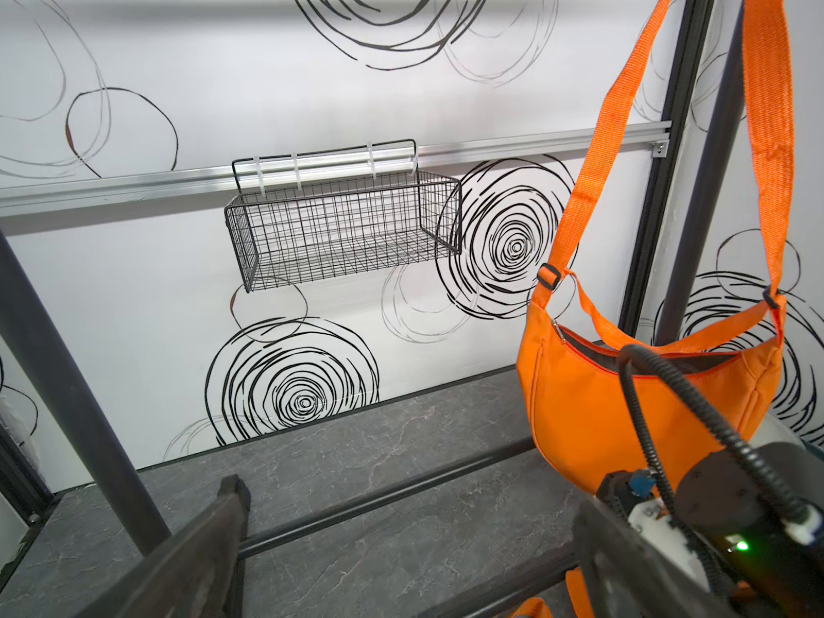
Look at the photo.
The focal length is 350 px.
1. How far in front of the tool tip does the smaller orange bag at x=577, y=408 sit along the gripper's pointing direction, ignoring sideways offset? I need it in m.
~0.230 m
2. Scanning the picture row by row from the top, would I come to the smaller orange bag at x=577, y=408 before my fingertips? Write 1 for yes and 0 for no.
1
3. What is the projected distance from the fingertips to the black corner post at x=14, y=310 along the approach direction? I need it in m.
~0.114 m
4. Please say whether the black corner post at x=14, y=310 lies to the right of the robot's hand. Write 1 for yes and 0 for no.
0
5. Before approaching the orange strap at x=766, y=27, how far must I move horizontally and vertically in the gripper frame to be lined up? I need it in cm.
27.8 cm to the right, then 15.3 cm up
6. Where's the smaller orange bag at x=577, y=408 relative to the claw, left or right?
right
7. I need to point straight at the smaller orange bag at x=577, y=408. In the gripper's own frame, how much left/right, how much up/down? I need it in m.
0.186 m to the right, then 0.170 m down
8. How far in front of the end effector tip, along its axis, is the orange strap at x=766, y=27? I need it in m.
~0.269 m
